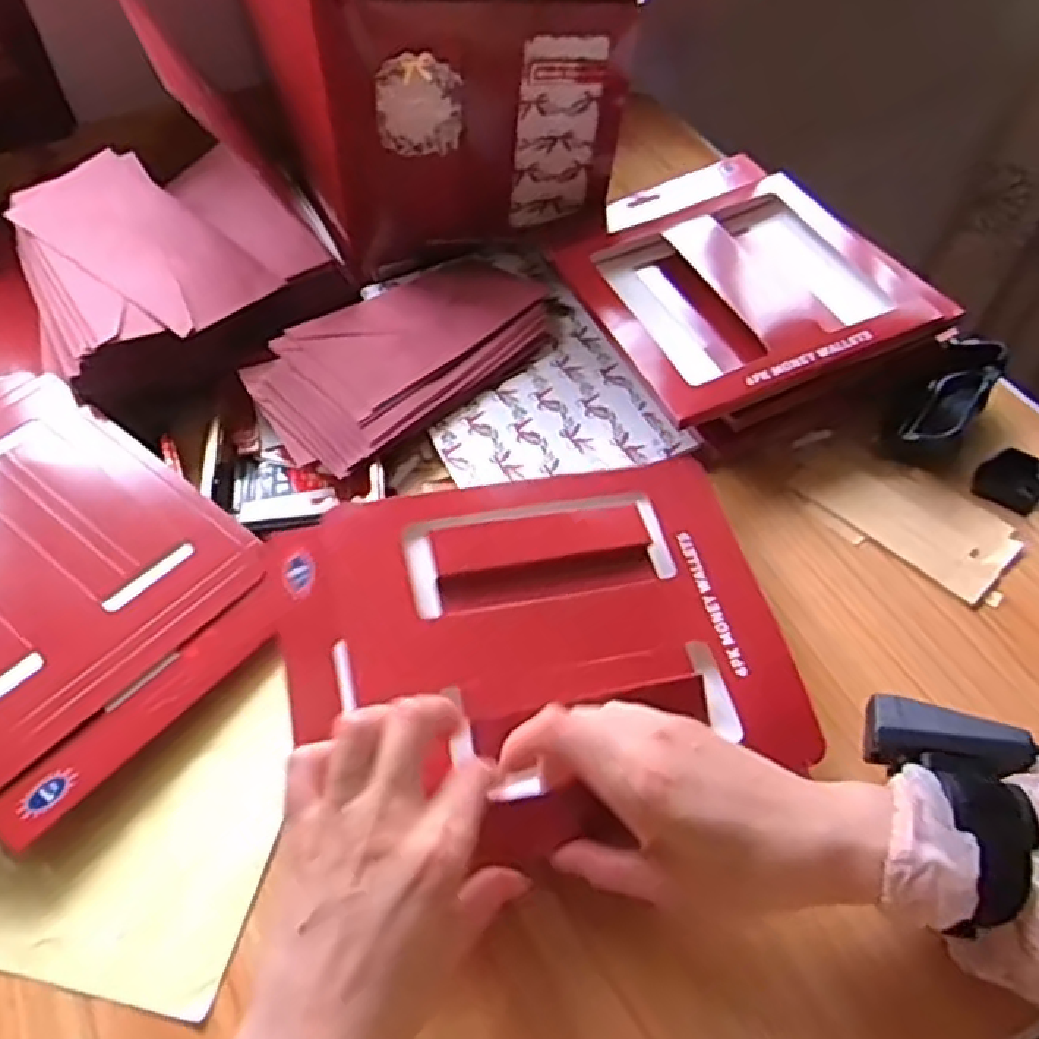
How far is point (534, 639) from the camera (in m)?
0.44
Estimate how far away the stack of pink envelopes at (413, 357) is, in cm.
61.3
